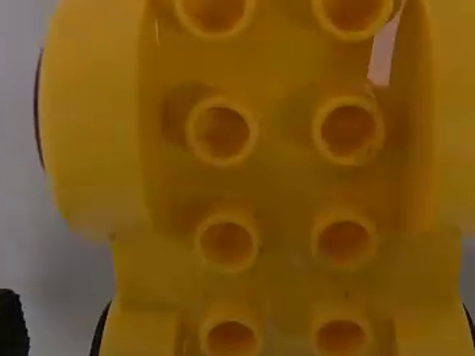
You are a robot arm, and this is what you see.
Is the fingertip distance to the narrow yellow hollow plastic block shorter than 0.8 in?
no
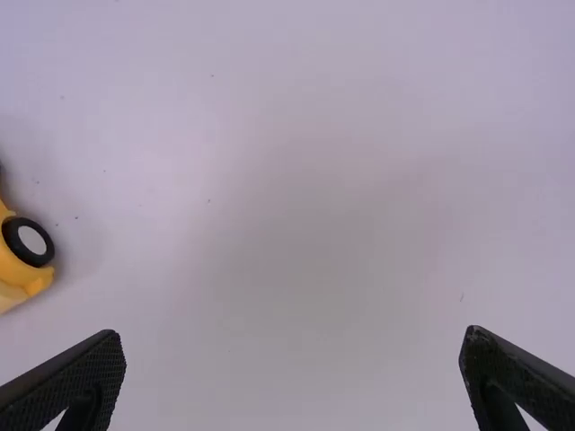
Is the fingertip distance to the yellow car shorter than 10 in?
yes
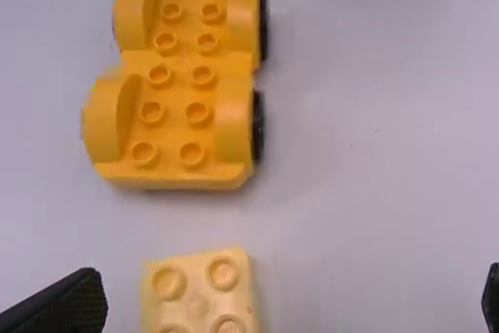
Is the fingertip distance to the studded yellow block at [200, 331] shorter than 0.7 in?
no
